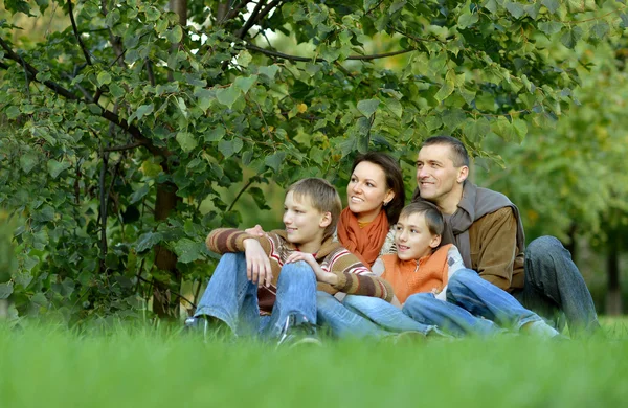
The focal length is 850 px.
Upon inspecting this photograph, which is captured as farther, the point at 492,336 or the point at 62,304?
the point at 62,304

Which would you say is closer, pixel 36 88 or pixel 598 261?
pixel 36 88

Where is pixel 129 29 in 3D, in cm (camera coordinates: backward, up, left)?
(-465, 95, 101)

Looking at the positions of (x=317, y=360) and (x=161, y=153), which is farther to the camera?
(x=161, y=153)

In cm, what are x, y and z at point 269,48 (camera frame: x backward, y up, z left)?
(-627, 115, 33)

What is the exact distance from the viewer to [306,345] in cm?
334

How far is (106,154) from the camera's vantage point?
18.3 ft

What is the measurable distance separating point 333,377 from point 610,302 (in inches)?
1012

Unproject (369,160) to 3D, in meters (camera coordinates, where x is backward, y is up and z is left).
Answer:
(-4.52, 0.23, -0.30)

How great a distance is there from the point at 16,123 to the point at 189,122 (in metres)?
1.06

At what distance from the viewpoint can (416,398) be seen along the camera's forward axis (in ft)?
7.27

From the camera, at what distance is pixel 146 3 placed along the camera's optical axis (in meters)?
4.45

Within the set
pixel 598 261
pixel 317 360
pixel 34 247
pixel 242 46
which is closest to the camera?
pixel 317 360

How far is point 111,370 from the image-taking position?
250 centimetres

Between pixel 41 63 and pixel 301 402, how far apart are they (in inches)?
137

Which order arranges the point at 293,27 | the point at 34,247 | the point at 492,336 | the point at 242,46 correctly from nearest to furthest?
the point at 492,336, the point at 34,247, the point at 242,46, the point at 293,27

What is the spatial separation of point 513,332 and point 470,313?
35 centimetres

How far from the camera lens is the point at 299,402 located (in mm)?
2180

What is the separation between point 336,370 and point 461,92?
7.55ft

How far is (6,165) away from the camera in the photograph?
4355mm

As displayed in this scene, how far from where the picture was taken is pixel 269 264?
3.88 meters

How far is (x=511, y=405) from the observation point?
216 cm

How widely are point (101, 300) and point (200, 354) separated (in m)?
2.49
